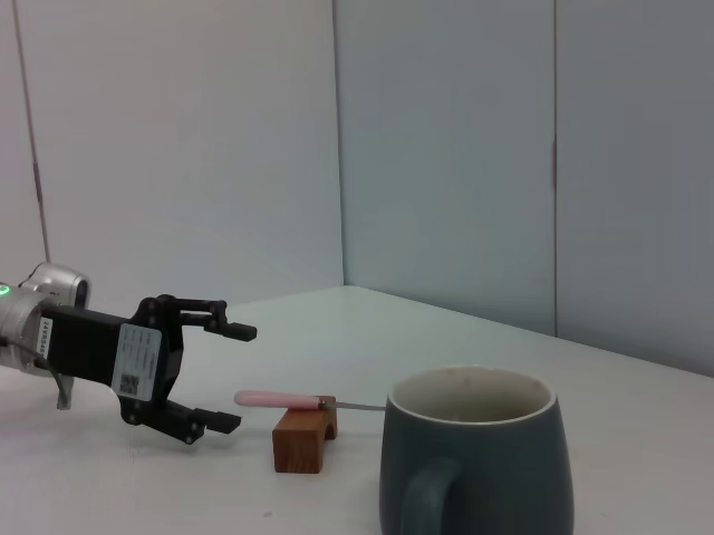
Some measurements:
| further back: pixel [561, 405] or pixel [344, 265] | Pixel [344, 265]. |
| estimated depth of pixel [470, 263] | 0.811 m. |
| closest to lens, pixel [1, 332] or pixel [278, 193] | Pixel [1, 332]. |
